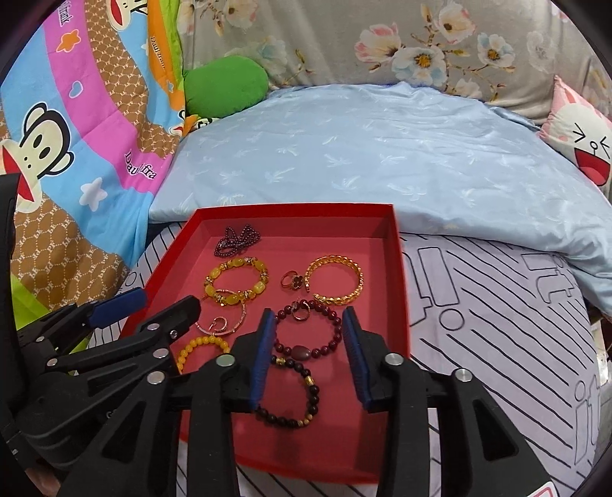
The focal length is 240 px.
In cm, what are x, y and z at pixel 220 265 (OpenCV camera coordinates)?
(-10.1, 1.0, 26.2)

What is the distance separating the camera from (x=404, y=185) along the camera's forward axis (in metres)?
0.28

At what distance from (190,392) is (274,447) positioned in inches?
4.70

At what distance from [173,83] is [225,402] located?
2.998 feet

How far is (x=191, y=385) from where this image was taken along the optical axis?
2.65 inches

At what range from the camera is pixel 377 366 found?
0.243ft

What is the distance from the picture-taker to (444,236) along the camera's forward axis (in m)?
0.25

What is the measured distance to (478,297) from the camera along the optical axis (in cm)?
19.0

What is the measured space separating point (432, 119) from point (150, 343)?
67.8 cm

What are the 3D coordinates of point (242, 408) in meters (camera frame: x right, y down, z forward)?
(-0.021, 0.049, 0.063)

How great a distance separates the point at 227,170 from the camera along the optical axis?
363 millimetres

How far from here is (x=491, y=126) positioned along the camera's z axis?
1.521ft

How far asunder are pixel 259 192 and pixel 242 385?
269 millimetres

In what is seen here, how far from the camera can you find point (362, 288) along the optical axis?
0.735ft

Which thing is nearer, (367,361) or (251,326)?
(367,361)

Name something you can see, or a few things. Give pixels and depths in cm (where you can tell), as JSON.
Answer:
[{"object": "small earring", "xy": [300, 311], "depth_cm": 21.7}, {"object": "darker bead bracelet", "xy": [313, 393]}, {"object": "dark red bead bracelet", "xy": [336, 332]}]

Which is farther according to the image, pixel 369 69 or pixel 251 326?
pixel 369 69

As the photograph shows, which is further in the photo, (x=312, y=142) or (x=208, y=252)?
(x=312, y=142)
